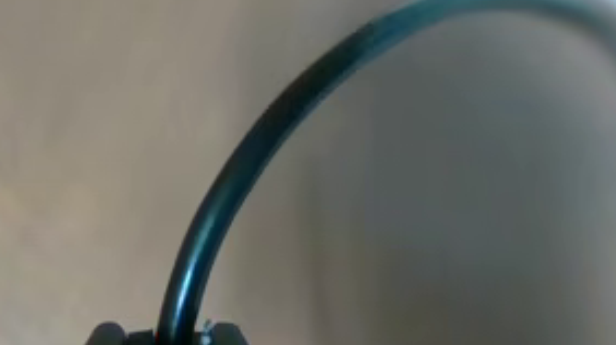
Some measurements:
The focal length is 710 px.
The picture puts pixel (525, 53) at a depth of 37.4 cm.
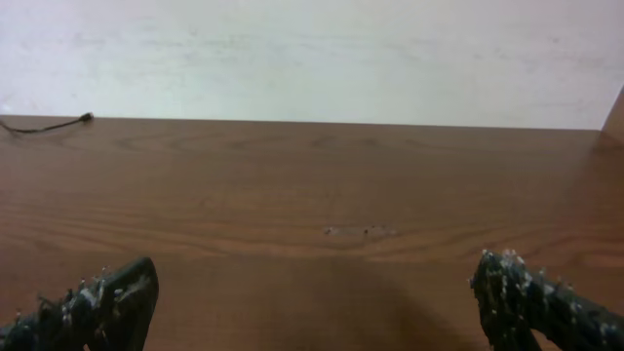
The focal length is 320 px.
The picture puts pixel (230, 29) at a depth of 53.7 cm.
